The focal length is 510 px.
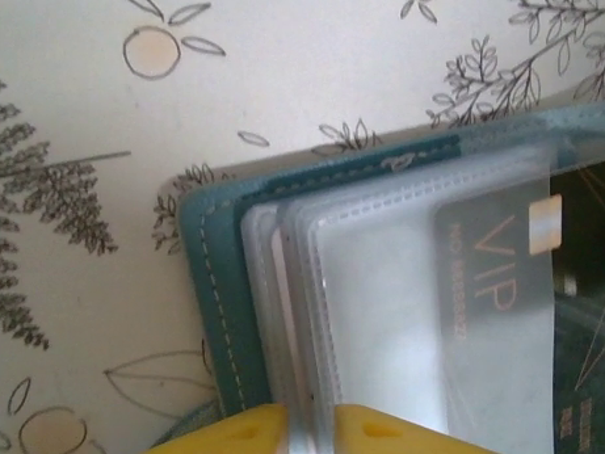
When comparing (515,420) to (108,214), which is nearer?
(108,214)

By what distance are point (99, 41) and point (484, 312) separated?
9.0 centimetres

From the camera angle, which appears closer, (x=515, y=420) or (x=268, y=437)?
(x=268, y=437)

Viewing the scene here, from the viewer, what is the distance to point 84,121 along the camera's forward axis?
79 mm

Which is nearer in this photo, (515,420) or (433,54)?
(433,54)

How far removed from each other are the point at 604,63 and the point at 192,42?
0.312 feet

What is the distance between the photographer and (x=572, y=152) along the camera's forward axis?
4.41 inches

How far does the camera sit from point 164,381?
94mm

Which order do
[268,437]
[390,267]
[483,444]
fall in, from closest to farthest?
[268,437], [390,267], [483,444]

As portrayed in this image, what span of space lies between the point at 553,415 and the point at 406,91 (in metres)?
0.088

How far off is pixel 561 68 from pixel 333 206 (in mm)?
65

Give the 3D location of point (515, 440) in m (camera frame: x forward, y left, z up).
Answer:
(0.123, -0.052, -0.052)

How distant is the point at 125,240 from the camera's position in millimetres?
85

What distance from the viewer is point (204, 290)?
90 millimetres

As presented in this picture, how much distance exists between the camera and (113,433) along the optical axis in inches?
3.62

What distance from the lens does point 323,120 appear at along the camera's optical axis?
0.094m

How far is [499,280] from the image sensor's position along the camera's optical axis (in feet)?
0.358

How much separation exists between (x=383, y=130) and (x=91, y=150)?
5.3 centimetres

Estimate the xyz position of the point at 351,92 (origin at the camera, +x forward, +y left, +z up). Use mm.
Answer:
(95, -9, 25)

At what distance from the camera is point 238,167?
90 millimetres

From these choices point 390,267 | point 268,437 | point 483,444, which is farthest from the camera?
point 483,444

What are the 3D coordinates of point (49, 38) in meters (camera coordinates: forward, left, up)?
(0.075, 0.037, 0.028)

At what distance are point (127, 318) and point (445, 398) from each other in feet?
0.228
